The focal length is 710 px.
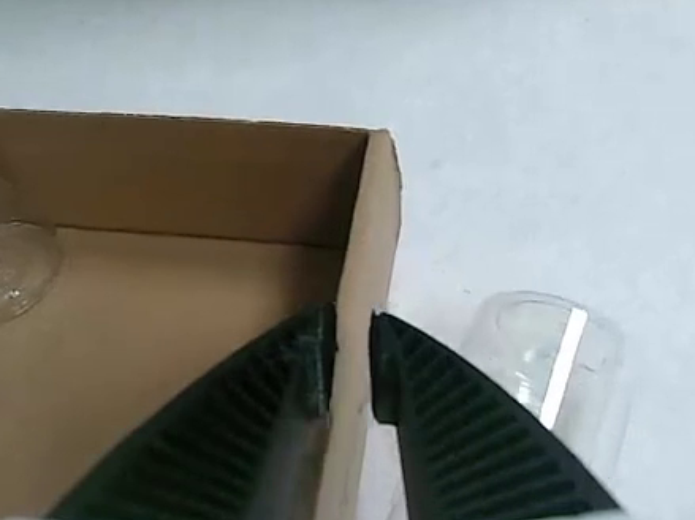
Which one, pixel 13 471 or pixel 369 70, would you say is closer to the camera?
pixel 13 471

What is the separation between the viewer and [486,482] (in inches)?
3.60

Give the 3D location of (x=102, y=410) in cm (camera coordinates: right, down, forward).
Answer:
(-6.8, 4.2, 20.7)

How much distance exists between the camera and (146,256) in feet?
0.76

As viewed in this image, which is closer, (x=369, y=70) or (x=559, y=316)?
(x=559, y=316)

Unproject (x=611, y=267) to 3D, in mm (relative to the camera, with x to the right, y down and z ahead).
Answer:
(86, 3, 228)

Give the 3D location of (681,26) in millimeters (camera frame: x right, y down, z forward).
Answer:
(146, -103, 302)

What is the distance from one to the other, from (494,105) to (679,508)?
165mm

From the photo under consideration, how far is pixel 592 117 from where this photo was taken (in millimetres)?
274

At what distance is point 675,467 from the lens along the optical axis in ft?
0.61

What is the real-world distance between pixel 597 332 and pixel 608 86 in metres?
0.12

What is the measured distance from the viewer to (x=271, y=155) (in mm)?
205

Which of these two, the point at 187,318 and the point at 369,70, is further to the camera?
the point at 369,70

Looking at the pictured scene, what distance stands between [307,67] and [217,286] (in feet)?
0.42

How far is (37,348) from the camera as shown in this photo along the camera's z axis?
0.22 meters

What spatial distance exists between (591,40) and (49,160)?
222 mm

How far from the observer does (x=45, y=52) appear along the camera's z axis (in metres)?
0.33

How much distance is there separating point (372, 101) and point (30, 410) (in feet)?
0.55

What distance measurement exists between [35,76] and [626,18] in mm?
261

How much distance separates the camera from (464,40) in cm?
31.1

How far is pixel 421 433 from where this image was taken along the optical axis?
105 millimetres
